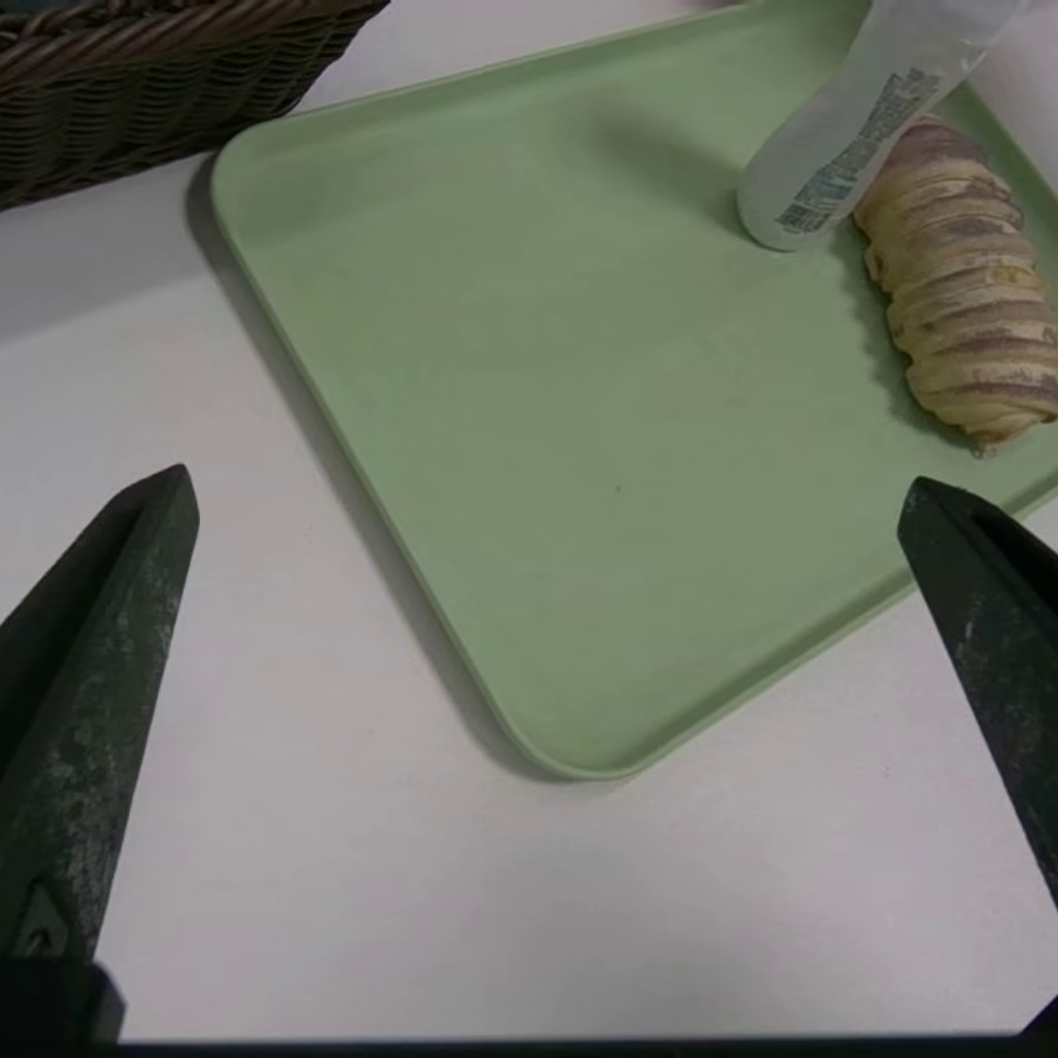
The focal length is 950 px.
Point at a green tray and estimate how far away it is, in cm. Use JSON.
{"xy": [572, 440], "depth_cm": 34.9}
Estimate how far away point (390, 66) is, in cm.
39.6
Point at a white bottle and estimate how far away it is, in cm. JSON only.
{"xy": [848, 131], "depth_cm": 34.9}
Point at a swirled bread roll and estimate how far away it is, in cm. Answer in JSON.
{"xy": [960, 282], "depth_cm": 37.6}
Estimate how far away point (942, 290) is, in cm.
37.9
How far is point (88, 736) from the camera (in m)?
0.087
